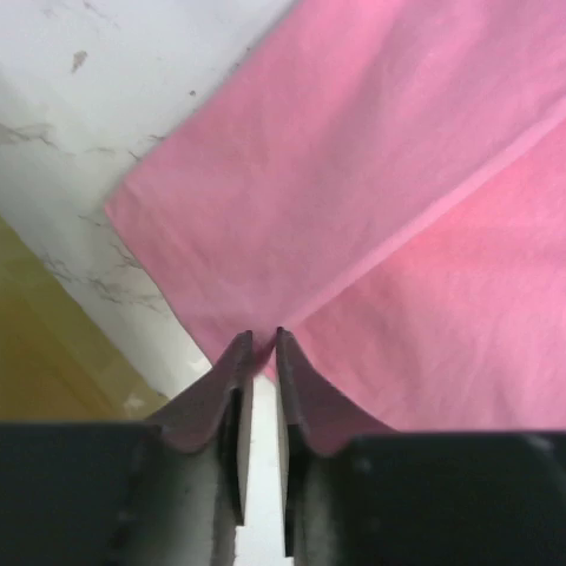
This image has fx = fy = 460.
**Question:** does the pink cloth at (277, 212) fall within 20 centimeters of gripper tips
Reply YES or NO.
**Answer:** YES

